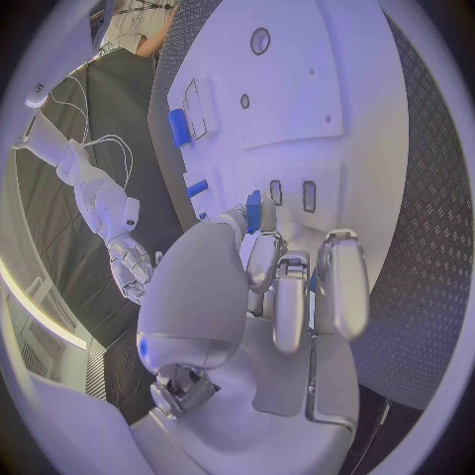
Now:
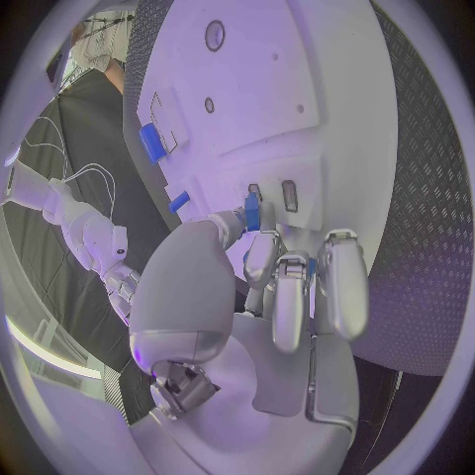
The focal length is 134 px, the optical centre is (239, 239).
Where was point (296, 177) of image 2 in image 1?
[317, 179]
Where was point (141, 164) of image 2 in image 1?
[161, 149]
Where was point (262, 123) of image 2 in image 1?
[293, 125]
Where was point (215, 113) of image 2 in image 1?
[249, 109]
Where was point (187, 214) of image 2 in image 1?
[202, 202]
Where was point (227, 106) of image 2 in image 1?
[262, 105]
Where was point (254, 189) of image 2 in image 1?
[275, 186]
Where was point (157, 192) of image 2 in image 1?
[174, 178]
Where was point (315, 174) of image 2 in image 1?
[334, 179]
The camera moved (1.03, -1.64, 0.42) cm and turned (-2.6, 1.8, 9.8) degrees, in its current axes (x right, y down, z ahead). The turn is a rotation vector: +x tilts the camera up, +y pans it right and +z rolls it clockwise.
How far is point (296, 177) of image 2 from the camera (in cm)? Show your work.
Match in image 1: (317, 179)
Lens distortion: too large to triangulate
Depth ~ 8.9 cm
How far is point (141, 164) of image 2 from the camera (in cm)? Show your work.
Match in image 1: (161, 149)
Lens distortion: too large to triangulate
Depth ~ 38.9 cm
